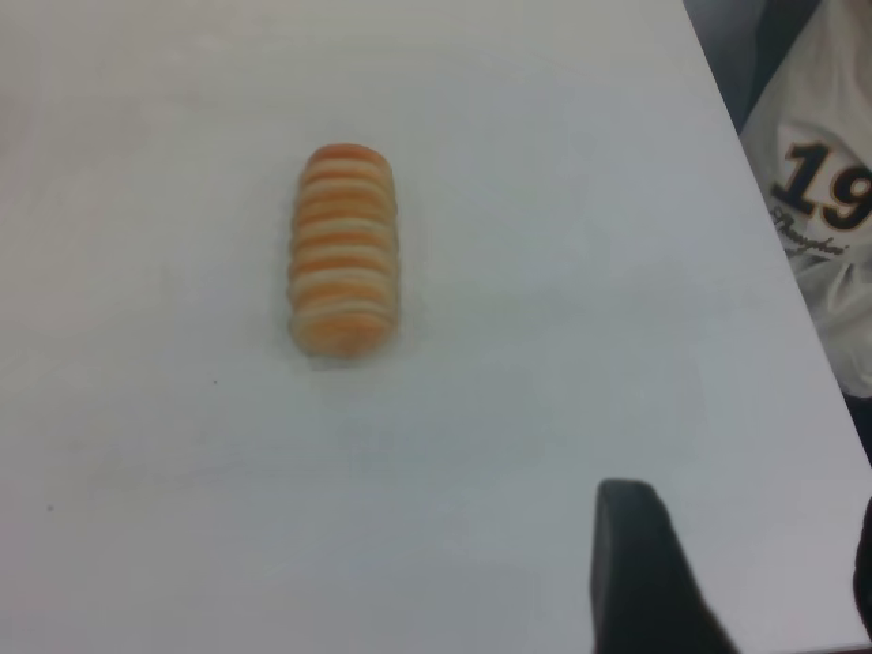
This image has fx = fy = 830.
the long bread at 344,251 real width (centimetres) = 6
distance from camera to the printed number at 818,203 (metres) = 0.66
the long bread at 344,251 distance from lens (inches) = 18
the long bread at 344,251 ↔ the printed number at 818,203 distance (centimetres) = 40
